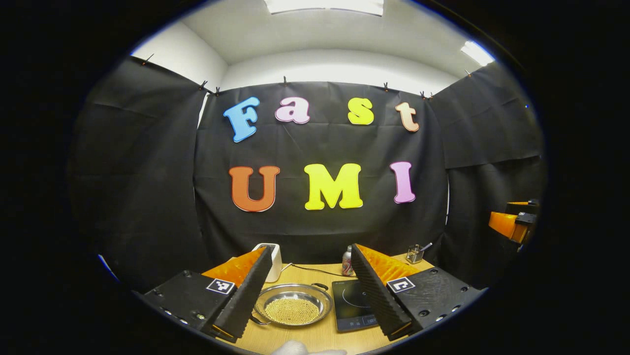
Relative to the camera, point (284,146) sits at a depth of 91.8 cm.
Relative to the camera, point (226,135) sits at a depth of 91.0 cm.
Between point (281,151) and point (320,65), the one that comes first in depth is point (281,151).
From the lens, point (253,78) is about 115.1 cm away.
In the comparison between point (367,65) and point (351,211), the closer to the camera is point (351,211).
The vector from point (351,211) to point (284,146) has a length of 58.5 cm.
